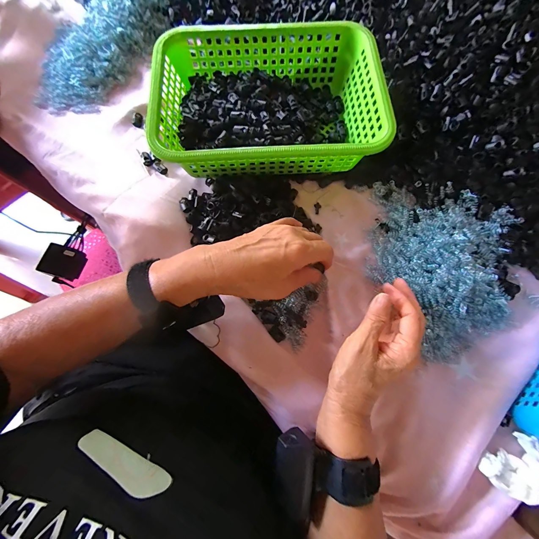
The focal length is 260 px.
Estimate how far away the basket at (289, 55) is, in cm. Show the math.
Endpoints: (146, 113), (392, 106)
Actual size ~ 34.3 cm
Apparent size = sqrt((392 - 146)**2 + (113 - 106)**2) = 246 px
Distance = focal length * actual size / apparent size = 260 * 34.3 / 246 = 36.3 cm
